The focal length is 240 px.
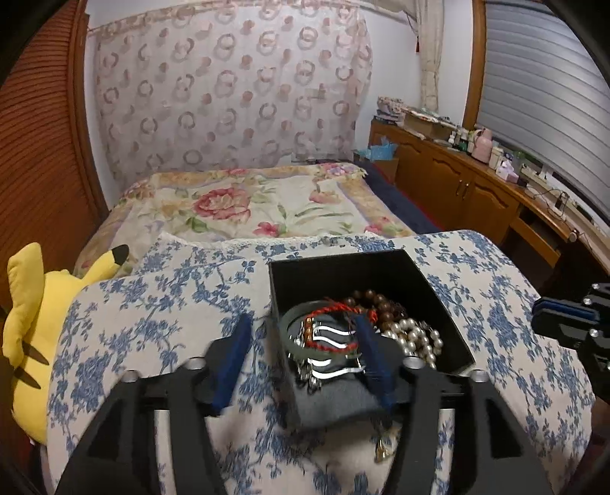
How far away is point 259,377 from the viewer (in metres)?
0.169

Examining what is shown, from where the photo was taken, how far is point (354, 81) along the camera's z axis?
153.0cm

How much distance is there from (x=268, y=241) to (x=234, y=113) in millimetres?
1404

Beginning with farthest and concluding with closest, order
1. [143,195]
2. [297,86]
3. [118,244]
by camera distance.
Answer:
[297,86]
[143,195]
[118,244]

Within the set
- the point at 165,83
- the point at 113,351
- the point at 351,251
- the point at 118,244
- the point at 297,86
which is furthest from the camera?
the point at 297,86

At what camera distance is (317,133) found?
1806mm

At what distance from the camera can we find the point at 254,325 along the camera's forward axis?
0.206 m

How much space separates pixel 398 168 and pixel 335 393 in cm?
189.5

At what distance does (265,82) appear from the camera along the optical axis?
4.644ft

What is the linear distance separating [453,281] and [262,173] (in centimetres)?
111.0

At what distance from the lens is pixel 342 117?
173.8cm

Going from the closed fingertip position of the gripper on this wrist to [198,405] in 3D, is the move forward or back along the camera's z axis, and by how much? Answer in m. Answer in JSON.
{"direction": "back", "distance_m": 0.077}

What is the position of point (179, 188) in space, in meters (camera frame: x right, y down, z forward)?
(-0.617, -0.348, 1.000)

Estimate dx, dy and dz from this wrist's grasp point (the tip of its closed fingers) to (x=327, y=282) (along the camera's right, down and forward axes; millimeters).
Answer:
(20, -14, 78)

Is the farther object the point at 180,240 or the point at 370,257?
the point at 180,240

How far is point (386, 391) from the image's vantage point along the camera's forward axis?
0.208ft

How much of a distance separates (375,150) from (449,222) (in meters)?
0.769

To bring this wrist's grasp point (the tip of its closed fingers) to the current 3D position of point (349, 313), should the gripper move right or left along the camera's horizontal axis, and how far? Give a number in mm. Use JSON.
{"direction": "right", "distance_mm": 40}

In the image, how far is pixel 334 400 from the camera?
15.5cm

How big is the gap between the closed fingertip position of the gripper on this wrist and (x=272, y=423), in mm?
90

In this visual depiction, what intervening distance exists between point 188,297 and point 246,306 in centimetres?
6.6

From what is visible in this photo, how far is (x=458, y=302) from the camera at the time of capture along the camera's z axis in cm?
23.5

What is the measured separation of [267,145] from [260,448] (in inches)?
78.62

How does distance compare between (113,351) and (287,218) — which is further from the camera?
(287,218)

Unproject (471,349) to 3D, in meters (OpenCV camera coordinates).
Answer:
(0.175, 0.095, 0.187)

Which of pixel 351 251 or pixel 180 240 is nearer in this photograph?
pixel 351 251

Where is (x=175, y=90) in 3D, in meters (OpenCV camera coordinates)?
(-0.970, -1.269, 1.215)
